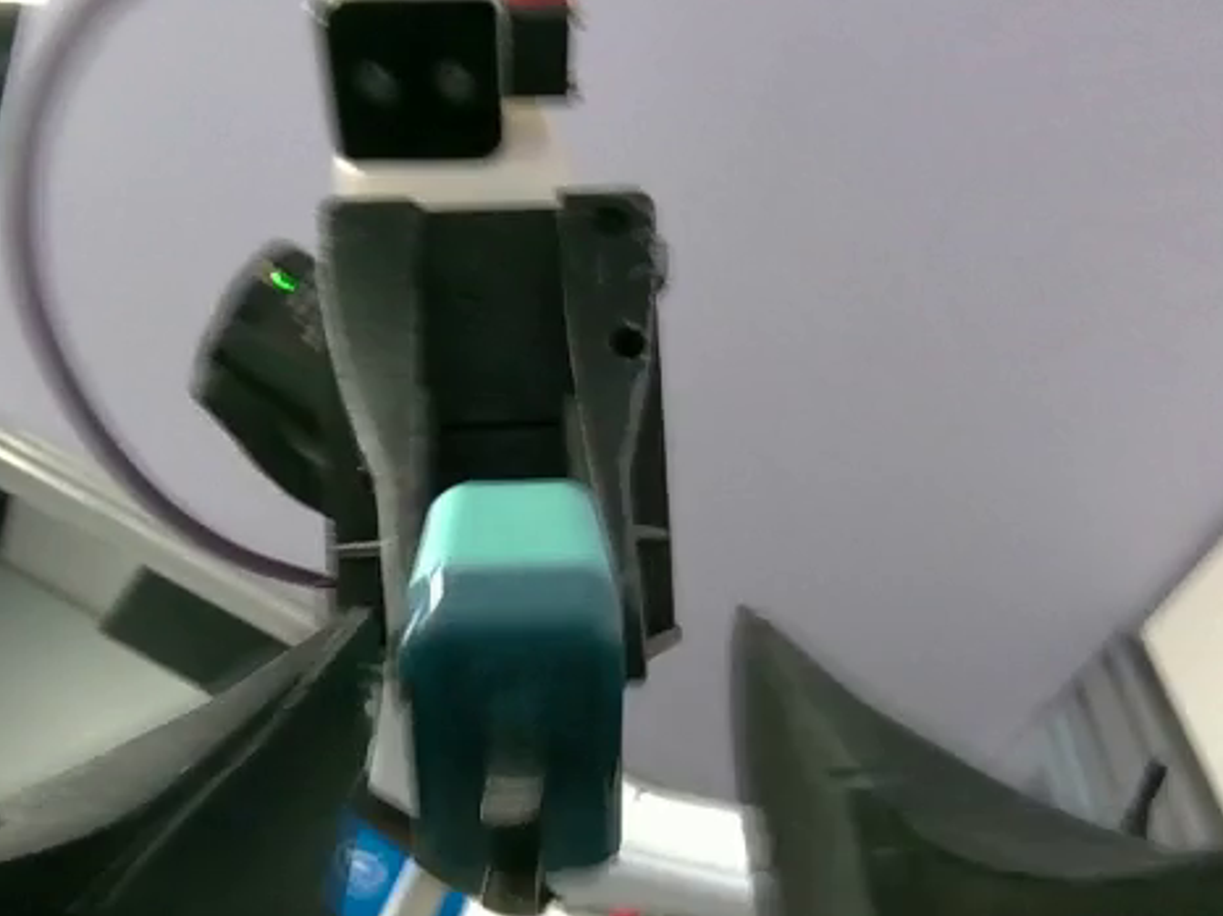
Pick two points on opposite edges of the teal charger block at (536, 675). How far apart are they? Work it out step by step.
True size ≈ 2.5 cm
Opposite edges: (400, 675), (623, 675)
Size in pixels = 623 − 400 = 223 px
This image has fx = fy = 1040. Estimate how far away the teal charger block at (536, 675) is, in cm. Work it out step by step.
Distance from the camera = focal length × true size ÷ size in pixels = 1040 × 2.5 ÷ 223 = 11.7 cm
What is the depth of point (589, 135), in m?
0.63
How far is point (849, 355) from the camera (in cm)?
66.2
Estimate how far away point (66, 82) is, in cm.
67.9
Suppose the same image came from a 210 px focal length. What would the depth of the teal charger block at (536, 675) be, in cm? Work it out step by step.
Distance from the camera = focal length × true size ÷ size in pixels = 210 × 2.5 ÷ 223 = 2.4 cm
